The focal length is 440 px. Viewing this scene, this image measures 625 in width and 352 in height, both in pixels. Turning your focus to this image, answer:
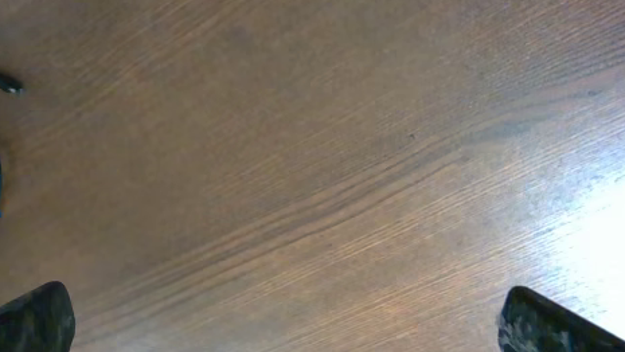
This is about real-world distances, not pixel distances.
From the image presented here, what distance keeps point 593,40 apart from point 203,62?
273 mm

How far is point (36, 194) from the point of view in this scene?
36.2 centimetres

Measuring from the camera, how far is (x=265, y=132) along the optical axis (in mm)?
332

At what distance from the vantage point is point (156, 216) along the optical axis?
356 mm

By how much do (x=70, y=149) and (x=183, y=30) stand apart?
14.0cm

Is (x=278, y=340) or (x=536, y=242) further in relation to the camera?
(x=278, y=340)

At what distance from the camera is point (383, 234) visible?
13.40 inches

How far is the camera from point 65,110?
0.34 metres

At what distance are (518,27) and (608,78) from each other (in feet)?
0.23

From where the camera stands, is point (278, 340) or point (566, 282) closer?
point (566, 282)

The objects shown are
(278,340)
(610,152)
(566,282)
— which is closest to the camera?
(610,152)

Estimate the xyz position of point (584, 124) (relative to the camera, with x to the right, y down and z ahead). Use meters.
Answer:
(0.187, -0.036, 0.311)

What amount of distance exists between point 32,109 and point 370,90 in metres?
0.28

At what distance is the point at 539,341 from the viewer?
0.09 metres

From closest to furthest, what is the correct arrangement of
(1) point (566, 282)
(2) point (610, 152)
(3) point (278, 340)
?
(2) point (610, 152) → (1) point (566, 282) → (3) point (278, 340)

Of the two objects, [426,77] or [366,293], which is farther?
[366,293]

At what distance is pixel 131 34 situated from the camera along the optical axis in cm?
32.6

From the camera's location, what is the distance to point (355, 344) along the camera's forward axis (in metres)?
0.36

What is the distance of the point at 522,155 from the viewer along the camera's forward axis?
31.9 centimetres

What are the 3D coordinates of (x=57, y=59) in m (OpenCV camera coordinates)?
(-0.207, -0.094, 0.336)

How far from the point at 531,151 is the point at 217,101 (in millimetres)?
232

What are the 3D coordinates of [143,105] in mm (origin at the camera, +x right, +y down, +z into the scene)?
(-135, -56, 337)

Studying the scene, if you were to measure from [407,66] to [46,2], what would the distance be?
0.29 meters
